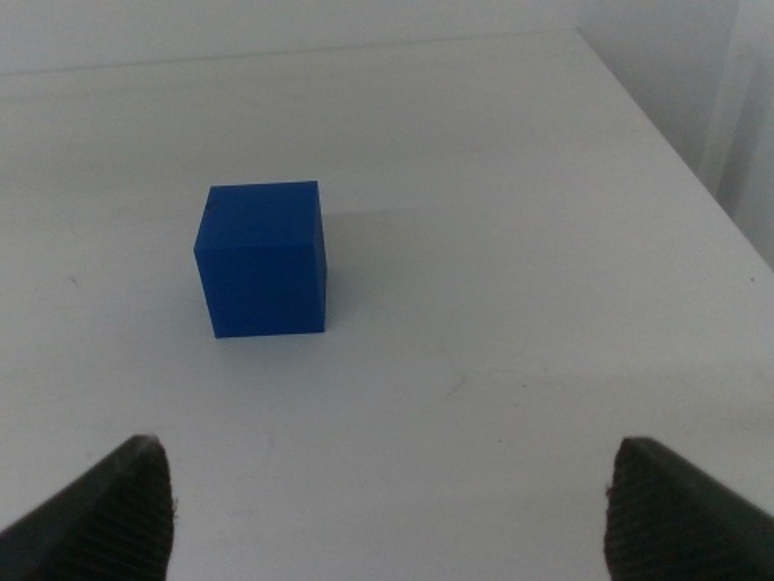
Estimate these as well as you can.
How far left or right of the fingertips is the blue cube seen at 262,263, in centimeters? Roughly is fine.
4 centimeters left
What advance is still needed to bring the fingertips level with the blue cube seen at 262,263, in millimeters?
190 millimeters
